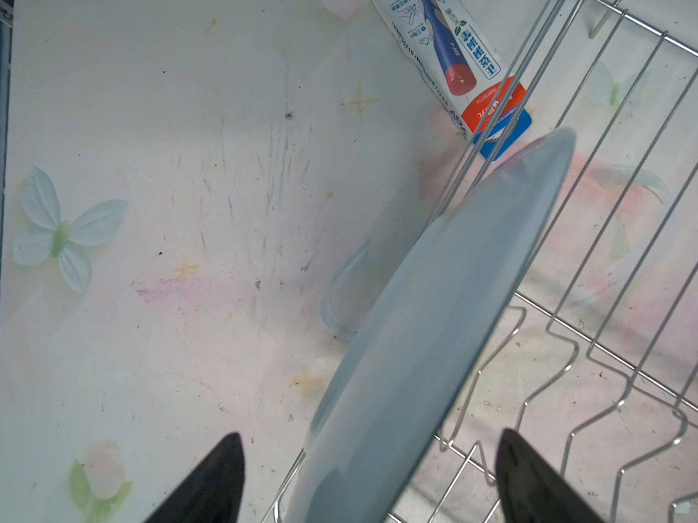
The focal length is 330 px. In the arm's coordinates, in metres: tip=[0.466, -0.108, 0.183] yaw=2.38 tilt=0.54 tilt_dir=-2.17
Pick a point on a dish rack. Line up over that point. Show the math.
Dish rack: at (690, 277)
Where the gripper would land: (384, 336)
Gap right in the picture ≈ 0.220 m
Gap up in the picture ≈ 0.044 m
Picture right, in the arm's axes = (cos(yaw), sin(yaw)) = (cos(2.38), sin(2.38)) = (-0.724, 0.690)
Picture up, in the arm's axes = (-sin(yaw), cos(yaw)) = (-0.690, -0.724)
Move = gap right × picture right + gap up × picture up = 0.220 × (-0.724, 0.690) + 0.044 × (-0.690, -0.724) = (-0.190, 0.120) m
New position = tip + move = (0.466, -0.108) + (-0.190, 0.120) = (0.276, 0.012) m
Length of the move = √((-0.190)² + 0.120²) = 0.225 m
Lined up to begin with (within 0.02 m)? 0.225 ≥ 0.02, so no
